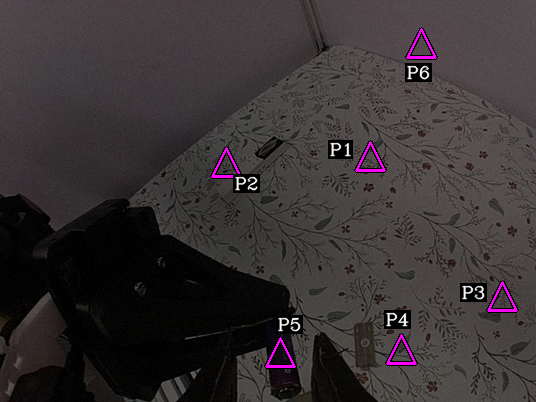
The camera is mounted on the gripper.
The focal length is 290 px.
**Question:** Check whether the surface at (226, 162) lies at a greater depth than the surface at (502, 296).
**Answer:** yes

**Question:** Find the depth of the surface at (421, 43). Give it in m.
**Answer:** 0.490 meters

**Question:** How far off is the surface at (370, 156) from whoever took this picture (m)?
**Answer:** 0.461 meters

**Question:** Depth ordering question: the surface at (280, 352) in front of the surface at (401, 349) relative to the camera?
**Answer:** yes

